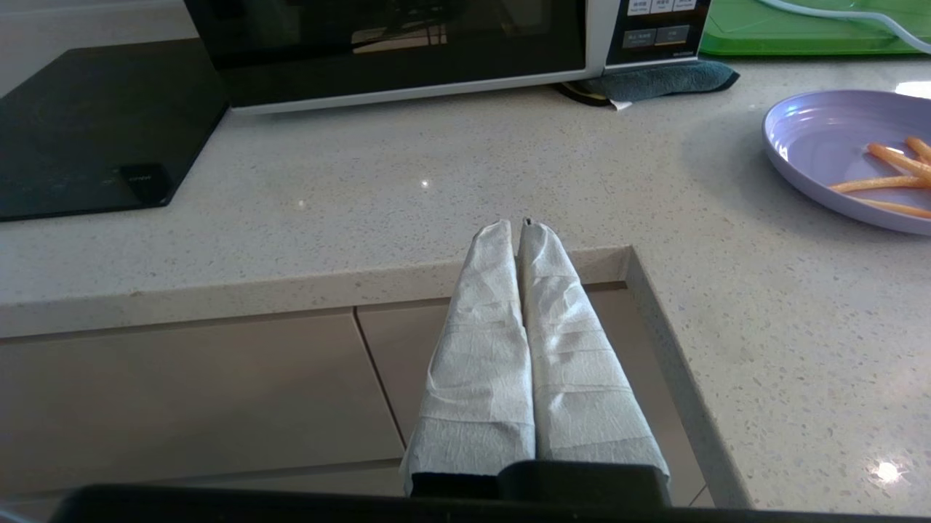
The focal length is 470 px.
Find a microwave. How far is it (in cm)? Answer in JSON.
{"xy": [392, 50], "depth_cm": 44.5}
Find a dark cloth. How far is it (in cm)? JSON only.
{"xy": [654, 78], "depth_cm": 47.9}
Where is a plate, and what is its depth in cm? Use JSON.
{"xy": [852, 155], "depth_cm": 38.7}
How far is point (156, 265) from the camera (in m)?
0.356
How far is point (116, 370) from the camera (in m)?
0.381
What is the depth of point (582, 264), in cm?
34.3
